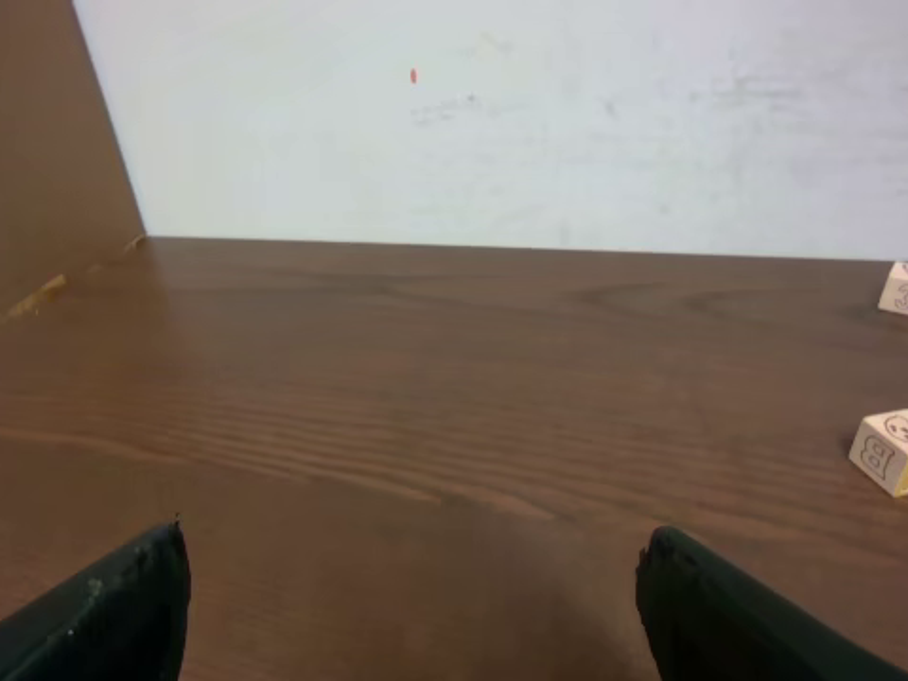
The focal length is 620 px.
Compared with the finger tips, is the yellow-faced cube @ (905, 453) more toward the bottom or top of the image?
Top
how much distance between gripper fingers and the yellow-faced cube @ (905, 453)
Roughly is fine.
Approximately 0.31 meters
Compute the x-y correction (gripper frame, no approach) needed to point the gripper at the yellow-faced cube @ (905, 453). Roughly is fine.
0.24 meters right, then 0.11 meters down
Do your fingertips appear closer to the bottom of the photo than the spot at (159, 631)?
No
